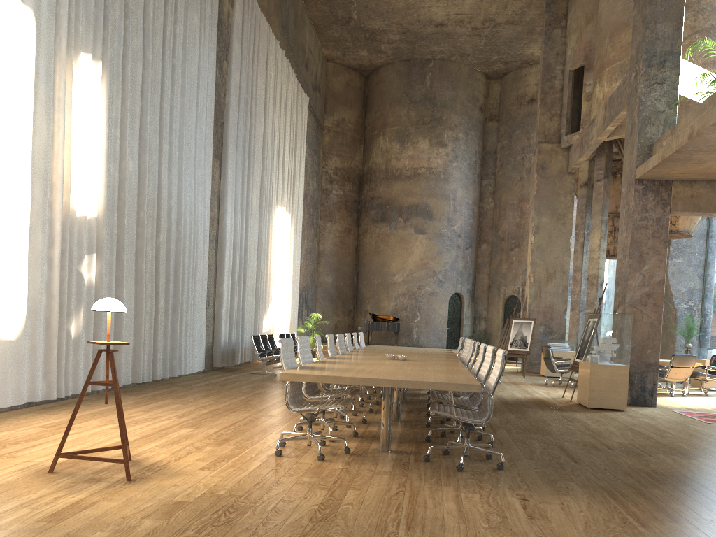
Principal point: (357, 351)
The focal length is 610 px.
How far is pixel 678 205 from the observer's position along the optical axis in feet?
33.9

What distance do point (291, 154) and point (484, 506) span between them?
53.9 feet

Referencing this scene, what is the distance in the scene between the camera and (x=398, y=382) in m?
4.83

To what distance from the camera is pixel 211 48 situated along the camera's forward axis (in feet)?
39.1

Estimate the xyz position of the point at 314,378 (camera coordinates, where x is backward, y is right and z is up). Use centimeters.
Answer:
(-491, -34, -22)

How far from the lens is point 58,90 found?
7275 millimetres

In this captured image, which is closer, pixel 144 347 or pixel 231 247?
pixel 144 347

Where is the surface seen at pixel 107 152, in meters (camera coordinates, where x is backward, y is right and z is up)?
(-8.34, -3.40, 2.71)

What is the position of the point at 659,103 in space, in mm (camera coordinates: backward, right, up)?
(-10321, 5056, 4173)

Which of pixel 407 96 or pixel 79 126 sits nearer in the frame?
pixel 79 126

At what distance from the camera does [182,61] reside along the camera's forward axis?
10665mm

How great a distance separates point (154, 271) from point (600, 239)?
462 inches

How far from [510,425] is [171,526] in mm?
5209

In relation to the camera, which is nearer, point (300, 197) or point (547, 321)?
point (547, 321)

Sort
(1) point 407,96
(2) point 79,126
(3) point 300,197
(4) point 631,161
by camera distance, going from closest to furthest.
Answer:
(2) point 79,126, (4) point 631,161, (3) point 300,197, (1) point 407,96

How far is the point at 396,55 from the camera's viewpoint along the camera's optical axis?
2368 centimetres

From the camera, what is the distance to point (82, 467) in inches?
183

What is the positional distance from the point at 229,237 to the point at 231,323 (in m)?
1.92

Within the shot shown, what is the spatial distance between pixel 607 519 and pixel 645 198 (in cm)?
809

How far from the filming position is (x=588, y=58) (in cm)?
1631

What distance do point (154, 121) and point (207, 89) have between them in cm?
254

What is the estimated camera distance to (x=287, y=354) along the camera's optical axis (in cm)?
548

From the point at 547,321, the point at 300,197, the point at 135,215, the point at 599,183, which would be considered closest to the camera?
the point at 135,215
